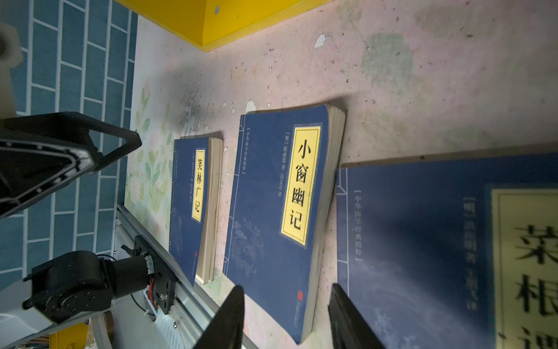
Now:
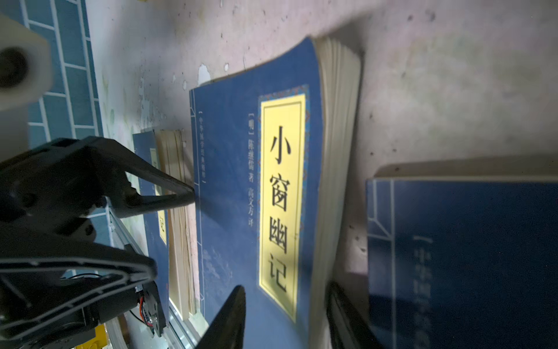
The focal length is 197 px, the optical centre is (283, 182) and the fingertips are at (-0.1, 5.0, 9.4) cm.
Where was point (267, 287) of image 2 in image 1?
[286, 232]
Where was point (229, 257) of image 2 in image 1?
[258, 221]
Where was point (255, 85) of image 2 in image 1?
[292, 119]
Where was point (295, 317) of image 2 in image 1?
[305, 242]
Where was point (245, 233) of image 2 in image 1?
[274, 201]
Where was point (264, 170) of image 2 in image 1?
[292, 162]
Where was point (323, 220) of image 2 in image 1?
[320, 185]
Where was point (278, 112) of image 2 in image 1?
[305, 133]
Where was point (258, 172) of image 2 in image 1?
[288, 163]
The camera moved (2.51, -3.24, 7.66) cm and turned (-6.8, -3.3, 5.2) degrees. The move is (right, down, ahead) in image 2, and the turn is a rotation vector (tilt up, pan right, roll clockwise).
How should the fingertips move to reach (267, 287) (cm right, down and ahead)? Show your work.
Match in image 1: (286, 232)
Lens distortion: small
With the camera's turn undone = (286, 232) rotated by (6.8, 3.3, -5.2) degrees = (301, 207)
Parallax in y = 207 - 287 = -80 px
Pixels from centre = 207 - 182 = 25 px
Depth = (focal length × move down - pixels from centre × move ahead) / parallax = (197 × (-3.24) - 25 × 7.66) / (-80) = (-638.28 - 191.5) / (-80) = -829.78 / (-80) = 10.4 cm
Right of the camera ≈ -0.9 cm
Down from the camera ≈ 5.2 cm
From the fingertips = (right, down, depth) - fingertips = (-0.9, 5.2, 10.4) - (-0.1, 5.0, 9.4) = (-0.8, 0.2, 1.0) cm
Would the fingertips close on that exact spot? maybe
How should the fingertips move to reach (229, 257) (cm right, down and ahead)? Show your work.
Match in image 1: (258, 221)
Lens distortion: small
With the camera's turn undone = (258, 221) rotated by (6.8, 3.3, -5.2) degrees = (272, 199)
Parallax in y = 199 - 257 = -58 px
Pixels from centre = 199 - 182 = 17 px
Depth = (focal length × move down - pixels from centre × move ahead) / parallax = (197 × (-3.24) - 17 × 7.66) / (-58) = (-638.28 - 130.22) / (-58) = -768.5 / (-58) = 13.2 cm
Right of the camera ≈ -3.6 cm
Down from the camera ≈ 4.7 cm
From the fingertips = (right, down, depth) - fingertips = (-3.6, 4.7, 13.2) - (-0.1, 5.0, 9.4) = (-3.5, -0.3, 3.8) cm
Would the fingertips close on that exact spot? no
